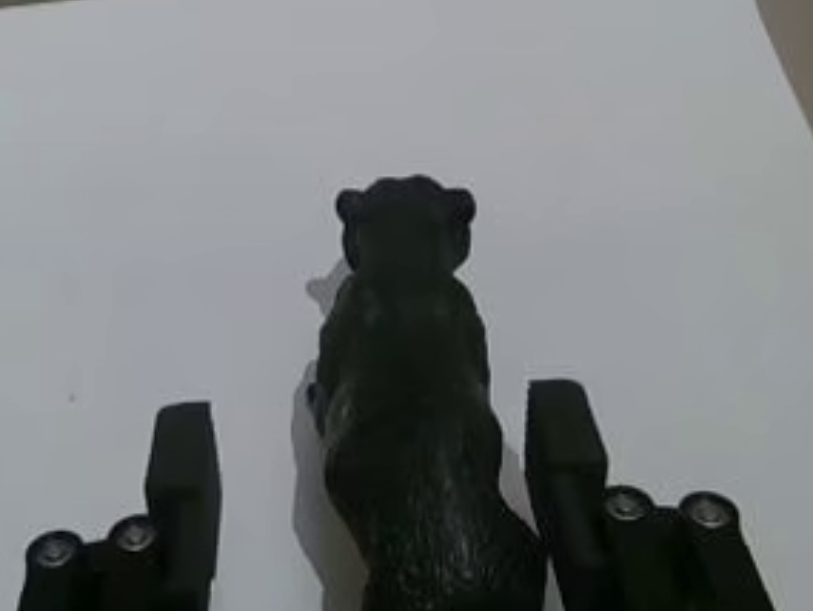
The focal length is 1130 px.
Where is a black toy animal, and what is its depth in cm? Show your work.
Position in the image: (415, 441)
Edges: (325, 451), (498, 417)
Size in the image = sqrt((498 - 325)**2 + (451 - 417)**2) = 176 px
Actual size ~ 2.5 cm
Depth = focal length * actual size / size in the image = 1130 * 2.5 / 176 = 16.1 cm
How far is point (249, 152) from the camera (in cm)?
22.8
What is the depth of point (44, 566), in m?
0.14
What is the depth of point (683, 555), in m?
0.14
